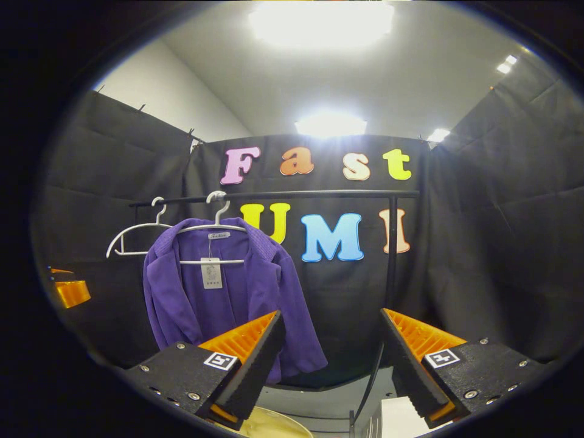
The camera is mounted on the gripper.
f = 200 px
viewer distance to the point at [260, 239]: 463 millimetres
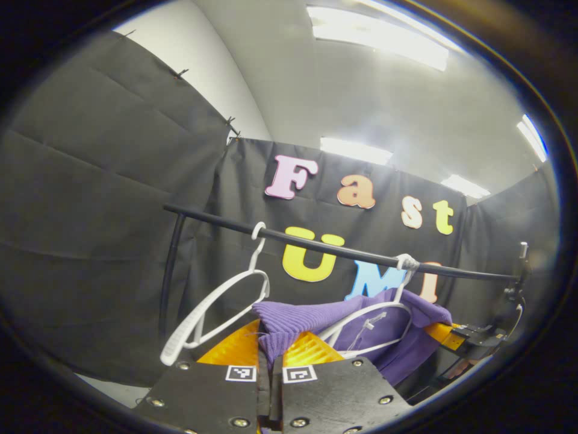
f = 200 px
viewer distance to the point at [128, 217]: 632 millimetres
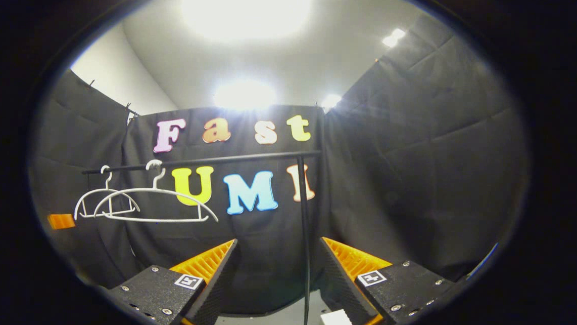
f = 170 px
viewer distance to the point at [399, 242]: 591 millimetres
